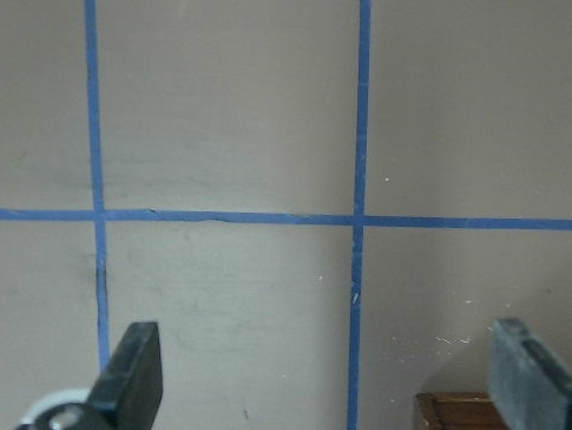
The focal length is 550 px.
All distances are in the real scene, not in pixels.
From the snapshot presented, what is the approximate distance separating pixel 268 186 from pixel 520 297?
25.3cm

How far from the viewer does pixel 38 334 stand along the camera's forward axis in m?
0.53

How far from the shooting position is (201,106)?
487mm

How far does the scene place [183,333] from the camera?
527 mm

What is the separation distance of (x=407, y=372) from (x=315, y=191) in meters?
0.19

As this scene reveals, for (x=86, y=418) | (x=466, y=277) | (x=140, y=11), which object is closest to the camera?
(x=86, y=418)

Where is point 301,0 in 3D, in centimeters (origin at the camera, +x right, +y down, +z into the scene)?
(1.3, -18.4, 46.8)

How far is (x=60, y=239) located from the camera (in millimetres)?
513

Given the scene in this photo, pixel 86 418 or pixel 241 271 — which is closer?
pixel 86 418

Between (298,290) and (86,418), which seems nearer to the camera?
(86,418)

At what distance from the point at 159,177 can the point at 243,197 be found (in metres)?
0.08

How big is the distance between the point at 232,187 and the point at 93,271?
154 mm

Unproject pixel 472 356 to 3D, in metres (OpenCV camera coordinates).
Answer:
(0.174, 0.132, 0.522)

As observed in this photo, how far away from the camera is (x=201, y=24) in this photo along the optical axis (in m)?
0.47

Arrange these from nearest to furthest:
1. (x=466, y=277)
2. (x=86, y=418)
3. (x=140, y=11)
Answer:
(x=86, y=418) → (x=140, y=11) → (x=466, y=277)

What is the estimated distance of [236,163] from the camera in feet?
1.63

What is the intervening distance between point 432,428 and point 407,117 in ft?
0.87

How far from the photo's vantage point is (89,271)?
0.52 metres

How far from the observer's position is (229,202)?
50.3 cm

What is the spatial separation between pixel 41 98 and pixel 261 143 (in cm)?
20.1

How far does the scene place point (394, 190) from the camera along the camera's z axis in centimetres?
49.6

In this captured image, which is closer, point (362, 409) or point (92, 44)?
point (92, 44)

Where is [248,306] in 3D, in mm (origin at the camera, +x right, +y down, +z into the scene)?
(-35, 85, 520)
